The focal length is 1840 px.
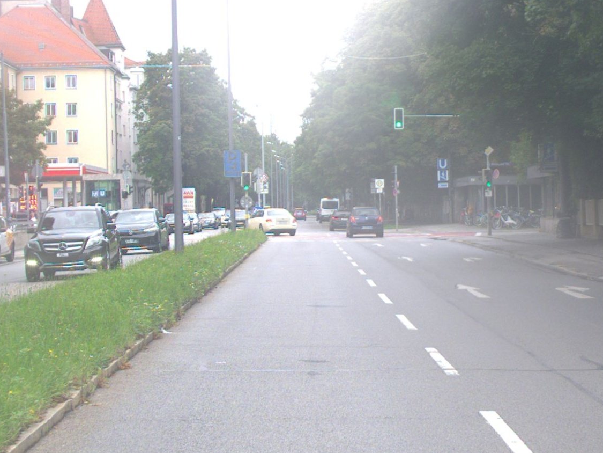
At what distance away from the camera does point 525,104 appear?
54844mm

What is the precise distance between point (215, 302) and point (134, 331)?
10.6 meters

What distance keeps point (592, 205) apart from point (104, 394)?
5697cm

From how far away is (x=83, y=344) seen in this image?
15155mm

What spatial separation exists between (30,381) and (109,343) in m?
3.78

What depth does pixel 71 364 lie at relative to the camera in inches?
538

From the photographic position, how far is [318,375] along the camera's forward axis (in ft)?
53.6

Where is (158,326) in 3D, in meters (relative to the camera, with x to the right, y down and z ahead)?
(-1.51, 1.04, 19.41)

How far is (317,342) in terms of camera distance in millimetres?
20328

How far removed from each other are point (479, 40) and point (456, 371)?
44346mm

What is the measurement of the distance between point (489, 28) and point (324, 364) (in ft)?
143

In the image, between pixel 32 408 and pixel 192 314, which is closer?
pixel 32 408

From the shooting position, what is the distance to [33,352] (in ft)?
47.9

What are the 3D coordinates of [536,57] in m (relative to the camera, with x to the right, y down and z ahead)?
(7.13, -5.11, 55.74)

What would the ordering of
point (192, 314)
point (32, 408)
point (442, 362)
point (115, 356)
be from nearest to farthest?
point (32, 408) → point (115, 356) → point (442, 362) → point (192, 314)

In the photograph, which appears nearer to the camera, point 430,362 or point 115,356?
point 115,356

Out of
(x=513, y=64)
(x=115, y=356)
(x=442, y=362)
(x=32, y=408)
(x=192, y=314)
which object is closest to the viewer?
(x=32, y=408)

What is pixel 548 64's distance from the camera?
5577 centimetres

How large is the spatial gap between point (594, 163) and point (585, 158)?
4.23m

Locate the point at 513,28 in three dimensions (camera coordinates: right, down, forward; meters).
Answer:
(7.02, -6.51, 60.87)

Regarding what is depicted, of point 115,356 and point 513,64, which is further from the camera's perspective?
point 513,64

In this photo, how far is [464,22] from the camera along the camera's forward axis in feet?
191

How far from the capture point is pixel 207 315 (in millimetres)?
25370
